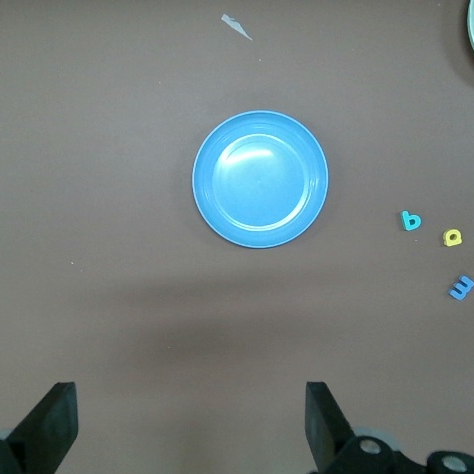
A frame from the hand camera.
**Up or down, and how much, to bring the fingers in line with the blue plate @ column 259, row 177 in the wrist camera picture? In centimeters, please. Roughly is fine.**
12 cm up

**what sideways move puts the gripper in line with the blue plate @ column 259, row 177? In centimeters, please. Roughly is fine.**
7 cm right

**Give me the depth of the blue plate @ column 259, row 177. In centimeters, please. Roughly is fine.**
58 cm

